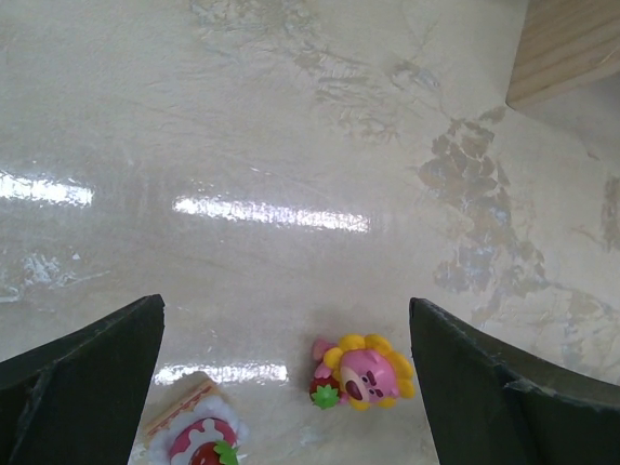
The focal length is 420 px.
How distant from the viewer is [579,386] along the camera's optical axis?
75 mm

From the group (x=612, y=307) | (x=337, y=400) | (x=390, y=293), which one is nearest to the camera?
(x=337, y=400)

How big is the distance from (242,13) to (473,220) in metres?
0.240

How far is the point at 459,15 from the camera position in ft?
1.186

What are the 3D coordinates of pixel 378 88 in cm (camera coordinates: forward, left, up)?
(32.6, -5.2, 11.1)

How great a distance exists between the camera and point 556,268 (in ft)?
1.282

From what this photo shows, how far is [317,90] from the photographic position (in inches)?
12.04

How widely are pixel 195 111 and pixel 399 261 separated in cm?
18.2

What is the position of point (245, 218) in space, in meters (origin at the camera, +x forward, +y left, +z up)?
(0.279, 0.043, 0.009)

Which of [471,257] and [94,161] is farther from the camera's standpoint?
[471,257]

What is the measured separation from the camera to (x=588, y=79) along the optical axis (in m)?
0.315

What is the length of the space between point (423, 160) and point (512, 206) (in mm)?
101

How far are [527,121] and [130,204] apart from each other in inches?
13.64

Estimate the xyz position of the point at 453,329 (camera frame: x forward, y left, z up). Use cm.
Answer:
(11.1, -3.8, -2.6)

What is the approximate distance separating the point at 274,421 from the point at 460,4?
36.7 centimetres

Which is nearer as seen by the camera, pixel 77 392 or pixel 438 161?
pixel 77 392

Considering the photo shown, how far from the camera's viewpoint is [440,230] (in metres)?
0.341

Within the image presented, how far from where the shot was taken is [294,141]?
0.973ft

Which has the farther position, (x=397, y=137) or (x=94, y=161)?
(x=397, y=137)

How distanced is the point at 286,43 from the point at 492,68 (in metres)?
0.195

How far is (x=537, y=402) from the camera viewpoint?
7.0 cm

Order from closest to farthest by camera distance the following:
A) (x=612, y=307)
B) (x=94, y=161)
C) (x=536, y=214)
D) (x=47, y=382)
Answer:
1. (x=47, y=382)
2. (x=94, y=161)
3. (x=536, y=214)
4. (x=612, y=307)

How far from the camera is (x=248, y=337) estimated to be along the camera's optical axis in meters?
0.276
